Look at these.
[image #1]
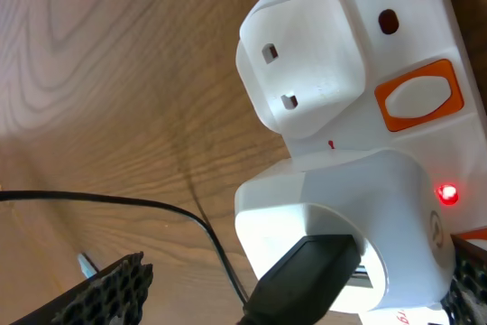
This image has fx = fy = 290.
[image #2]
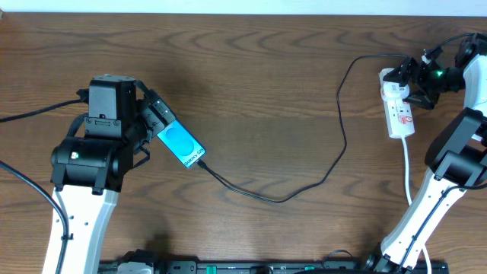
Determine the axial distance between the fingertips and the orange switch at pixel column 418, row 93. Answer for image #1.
0.5 inches

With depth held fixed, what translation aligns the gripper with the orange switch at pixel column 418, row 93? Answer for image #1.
1.6 inches right, then 2.1 inches up

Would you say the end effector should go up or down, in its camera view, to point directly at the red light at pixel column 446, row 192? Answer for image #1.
Up

